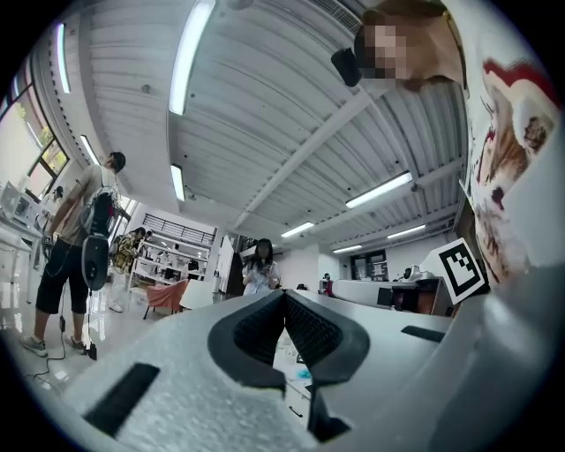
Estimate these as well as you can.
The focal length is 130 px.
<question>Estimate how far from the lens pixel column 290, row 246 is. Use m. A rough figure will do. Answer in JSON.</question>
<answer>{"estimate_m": 5.72}</answer>
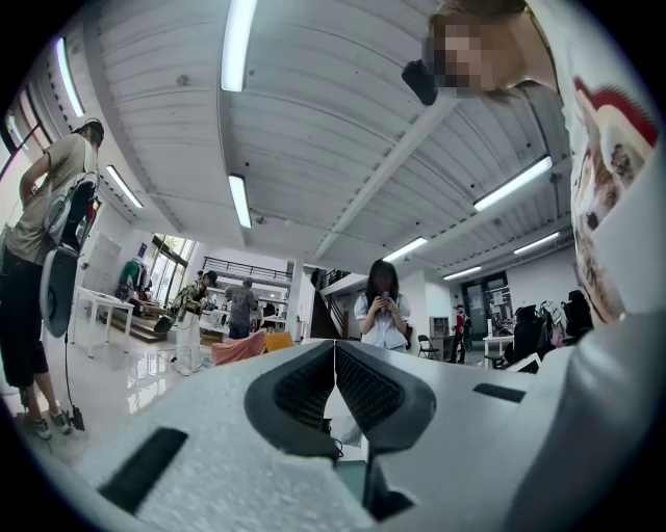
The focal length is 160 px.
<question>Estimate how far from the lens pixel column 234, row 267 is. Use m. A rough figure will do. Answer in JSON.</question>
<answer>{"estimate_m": 5.78}</answer>
